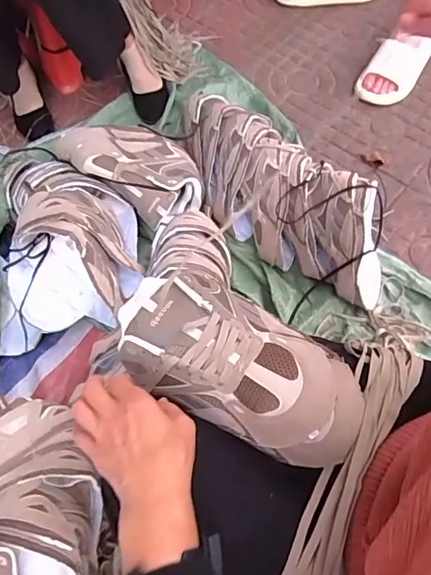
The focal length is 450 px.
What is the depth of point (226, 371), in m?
0.422
